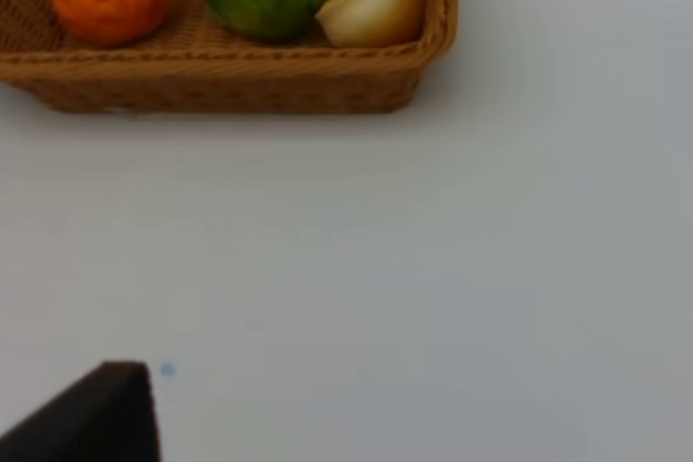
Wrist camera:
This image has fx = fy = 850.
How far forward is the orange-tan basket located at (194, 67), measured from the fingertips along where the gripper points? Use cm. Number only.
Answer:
37.2
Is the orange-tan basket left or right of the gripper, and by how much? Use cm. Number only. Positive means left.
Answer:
14.3
